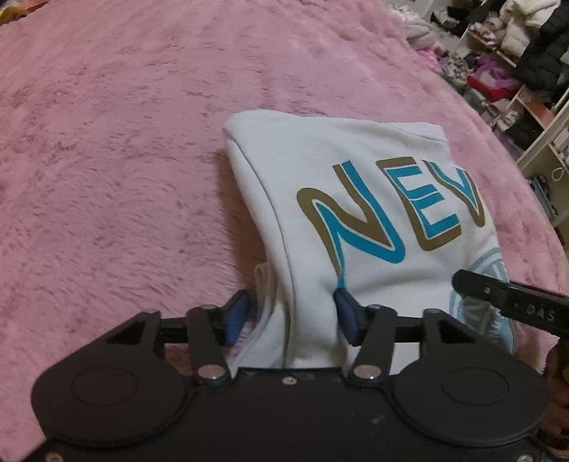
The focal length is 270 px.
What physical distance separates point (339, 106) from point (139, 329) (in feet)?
0.952

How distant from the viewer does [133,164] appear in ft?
0.544

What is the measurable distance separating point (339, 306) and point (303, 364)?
0.033 m

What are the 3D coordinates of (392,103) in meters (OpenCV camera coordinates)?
(0.152, -0.194, 0.337)

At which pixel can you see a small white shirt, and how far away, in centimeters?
(355, 160), 18.2 centimeters

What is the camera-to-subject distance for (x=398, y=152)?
0.215 m

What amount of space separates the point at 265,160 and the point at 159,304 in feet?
0.338

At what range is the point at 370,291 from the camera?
146 millimetres

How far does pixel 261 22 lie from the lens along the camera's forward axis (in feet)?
1.317

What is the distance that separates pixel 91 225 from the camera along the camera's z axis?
5.28 inches

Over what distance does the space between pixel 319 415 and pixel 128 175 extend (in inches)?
7.24

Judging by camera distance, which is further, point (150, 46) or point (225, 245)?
point (150, 46)

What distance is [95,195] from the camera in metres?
0.144

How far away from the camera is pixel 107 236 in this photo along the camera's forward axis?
13.5 centimetres

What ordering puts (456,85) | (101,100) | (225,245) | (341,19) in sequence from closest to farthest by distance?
(225,245) → (101,100) → (341,19) → (456,85)

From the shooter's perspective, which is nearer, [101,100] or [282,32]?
[101,100]

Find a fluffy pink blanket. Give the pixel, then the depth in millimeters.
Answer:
(124, 160), 165 millimeters

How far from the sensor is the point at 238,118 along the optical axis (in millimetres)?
173

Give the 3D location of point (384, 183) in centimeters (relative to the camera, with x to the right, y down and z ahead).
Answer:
(7.0, -3.7, 18.5)
